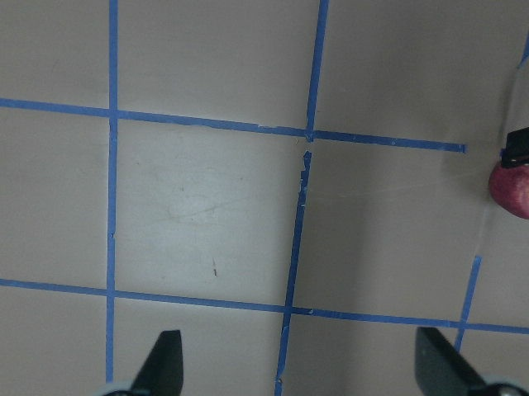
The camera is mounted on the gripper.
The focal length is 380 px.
| vertical gripper jog to the maroon apple at pixel x=507, y=181 in wrist frame | Up by 1.8 inches. |
| end effector to the maroon apple at pixel x=507, y=181 axial | 11.3 inches. |
| sideways move to the maroon apple at pixel x=507, y=181 | Right by 10.3 inches. |
